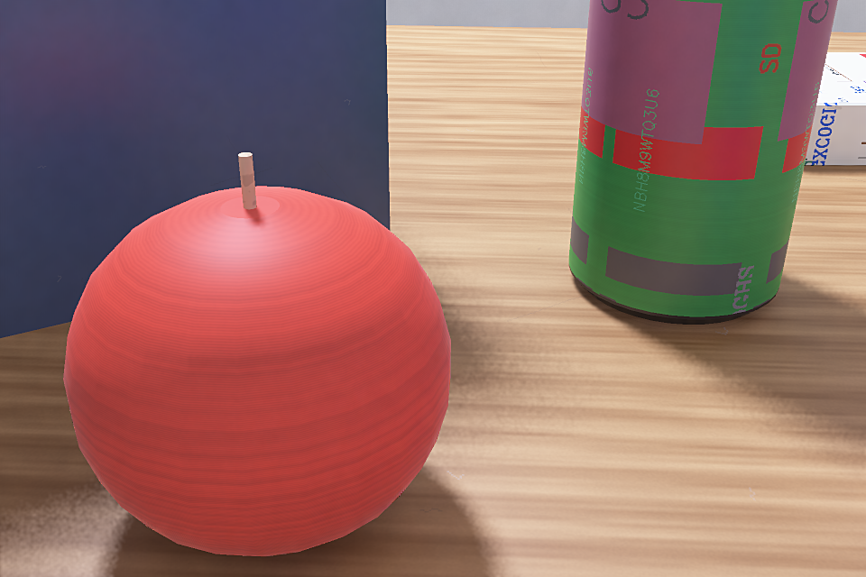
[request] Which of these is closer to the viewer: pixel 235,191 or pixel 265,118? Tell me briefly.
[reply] The nearer one is pixel 235,191.
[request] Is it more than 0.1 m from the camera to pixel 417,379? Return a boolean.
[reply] true
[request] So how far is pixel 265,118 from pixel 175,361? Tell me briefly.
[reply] 0.142 m or so.
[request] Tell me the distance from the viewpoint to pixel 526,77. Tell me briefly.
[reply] I'd estimate 0.521 m.
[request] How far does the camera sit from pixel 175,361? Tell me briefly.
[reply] Its depth is about 0.151 m.
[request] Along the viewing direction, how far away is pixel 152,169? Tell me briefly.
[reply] Somewhere near 0.267 m.
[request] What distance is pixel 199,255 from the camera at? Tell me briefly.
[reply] I'd say 0.159 m.
